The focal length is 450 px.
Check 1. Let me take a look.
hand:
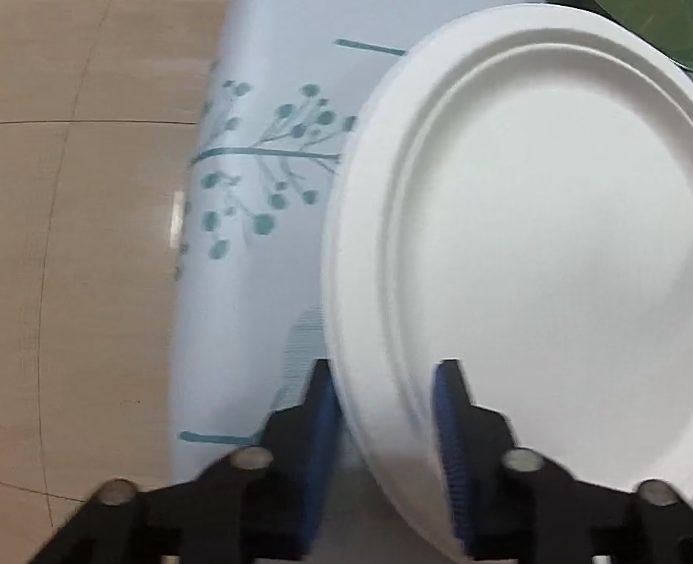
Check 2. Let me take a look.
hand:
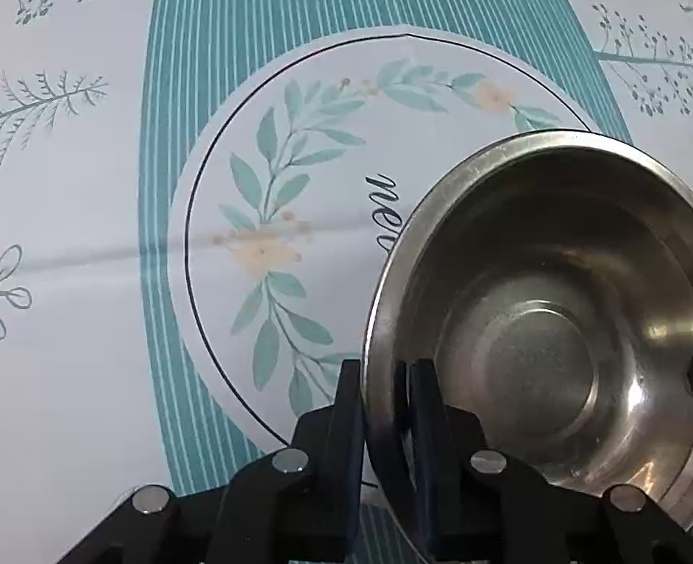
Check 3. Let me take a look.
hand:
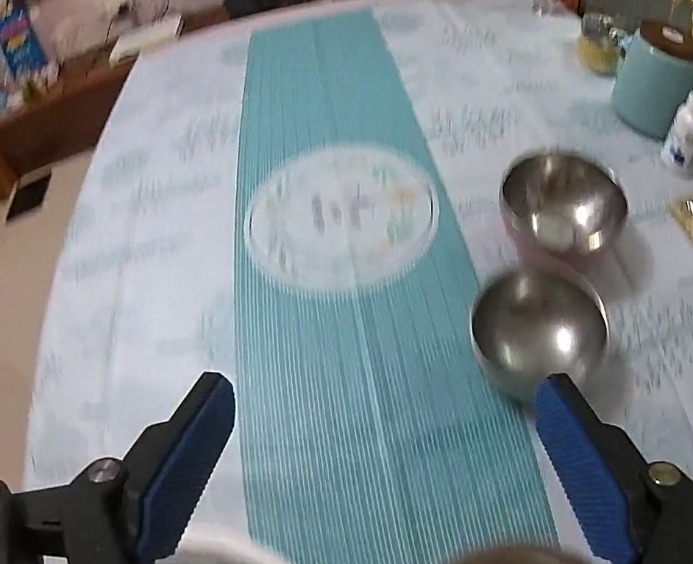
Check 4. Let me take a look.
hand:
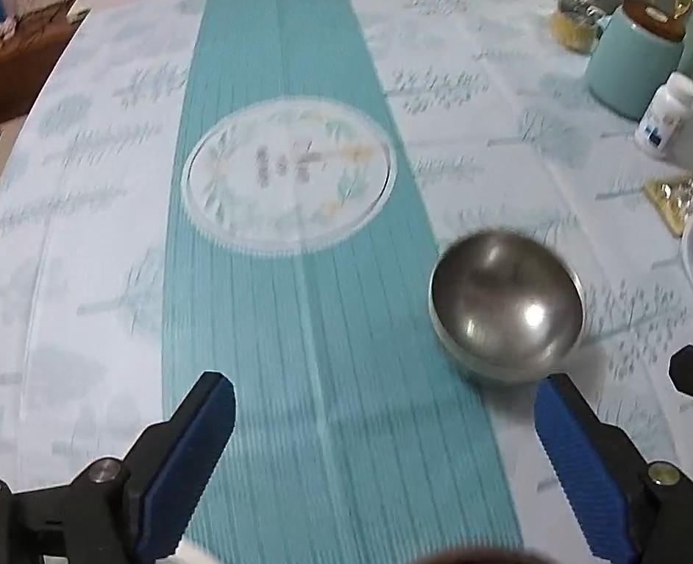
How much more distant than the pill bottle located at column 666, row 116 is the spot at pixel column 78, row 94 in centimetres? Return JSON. {"estimate_cm": 12.1}
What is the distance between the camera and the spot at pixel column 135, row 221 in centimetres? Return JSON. {"estimate_cm": 39.0}
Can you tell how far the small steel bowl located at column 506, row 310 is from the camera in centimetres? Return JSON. {"estimate_cm": 30.9}
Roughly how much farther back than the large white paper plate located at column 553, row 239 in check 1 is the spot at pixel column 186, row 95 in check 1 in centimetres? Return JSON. {"estimate_cm": 73.7}
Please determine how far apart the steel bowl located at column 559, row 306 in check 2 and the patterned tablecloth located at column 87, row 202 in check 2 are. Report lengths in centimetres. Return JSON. {"estimate_cm": 18.8}
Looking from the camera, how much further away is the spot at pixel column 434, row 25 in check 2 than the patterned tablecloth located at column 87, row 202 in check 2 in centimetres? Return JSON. {"estimate_cm": 3.4}
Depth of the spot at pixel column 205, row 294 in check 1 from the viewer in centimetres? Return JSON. {"estimate_cm": 12.7}
